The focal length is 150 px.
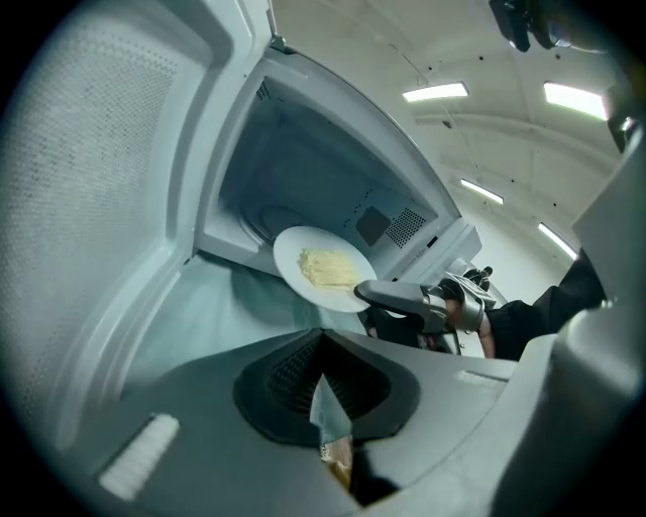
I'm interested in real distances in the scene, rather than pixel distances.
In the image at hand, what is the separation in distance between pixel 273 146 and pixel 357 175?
0.225 m

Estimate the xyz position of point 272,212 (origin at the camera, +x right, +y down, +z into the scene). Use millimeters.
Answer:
(-106, -89, 300)

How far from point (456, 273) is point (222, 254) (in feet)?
1.219

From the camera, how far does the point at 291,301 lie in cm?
21.6

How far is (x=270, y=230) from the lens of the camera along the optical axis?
246 millimetres

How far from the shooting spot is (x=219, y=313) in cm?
14.4

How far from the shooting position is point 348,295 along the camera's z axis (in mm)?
175

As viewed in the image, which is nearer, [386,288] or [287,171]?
[386,288]

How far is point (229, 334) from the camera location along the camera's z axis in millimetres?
135

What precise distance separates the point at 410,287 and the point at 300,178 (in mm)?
343

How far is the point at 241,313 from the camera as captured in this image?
0.161 meters

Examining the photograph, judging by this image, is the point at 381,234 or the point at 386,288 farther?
the point at 381,234

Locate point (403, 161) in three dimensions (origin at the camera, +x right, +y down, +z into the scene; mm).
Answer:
(90, -107, 144)

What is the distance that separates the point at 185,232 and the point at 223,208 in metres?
0.091

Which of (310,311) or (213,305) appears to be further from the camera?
(310,311)

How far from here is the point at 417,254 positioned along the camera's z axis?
0.239 metres

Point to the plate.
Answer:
(295, 244)

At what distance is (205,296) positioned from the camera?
5.77 inches
